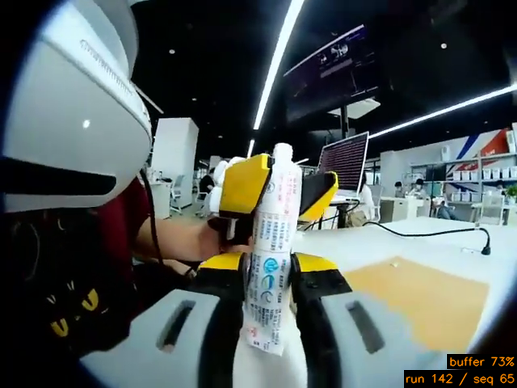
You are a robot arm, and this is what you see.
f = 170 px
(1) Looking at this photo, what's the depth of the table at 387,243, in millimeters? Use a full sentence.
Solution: The distance between the lens and the table at 387,243 is 378 mm.
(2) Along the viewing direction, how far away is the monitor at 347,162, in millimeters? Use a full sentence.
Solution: Along the camera's viewing axis, the monitor at 347,162 is 622 mm out.
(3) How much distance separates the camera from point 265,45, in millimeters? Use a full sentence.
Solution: The distance between the lens and point 265,45 is 1999 mm.
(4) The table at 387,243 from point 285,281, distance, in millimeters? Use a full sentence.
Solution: The Euclidean distance from the table at 387,243 to point 285,281 measures 463 mm.
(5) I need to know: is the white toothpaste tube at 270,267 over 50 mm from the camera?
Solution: yes
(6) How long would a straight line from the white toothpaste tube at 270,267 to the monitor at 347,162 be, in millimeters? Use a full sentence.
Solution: The segment joining the white toothpaste tube at 270,267 and the monitor at 347,162 has a length of 635 mm.
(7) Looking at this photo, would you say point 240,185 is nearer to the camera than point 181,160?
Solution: yes
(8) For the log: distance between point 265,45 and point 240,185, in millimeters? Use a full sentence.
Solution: The straight-line distance between point 265,45 and point 240,185 is 2813 mm.
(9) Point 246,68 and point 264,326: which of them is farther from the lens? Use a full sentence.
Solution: Between point 246,68 and point 264,326, the more distant from the lens is point 246,68.
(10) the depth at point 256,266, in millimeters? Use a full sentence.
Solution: The photo places point 256,266 at a depth of 95 mm.
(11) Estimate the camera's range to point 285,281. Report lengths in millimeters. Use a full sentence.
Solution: From where the picture was taken, point 285,281 is about 94 mm away.
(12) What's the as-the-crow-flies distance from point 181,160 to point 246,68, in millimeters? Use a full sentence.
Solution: The Euclidean distance from point 181,160 to point 246,68 measures 2496 mm.
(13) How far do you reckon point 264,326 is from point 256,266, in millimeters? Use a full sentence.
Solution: The direct distance between point 264,326 and point 256,266 works out to 50 mm.
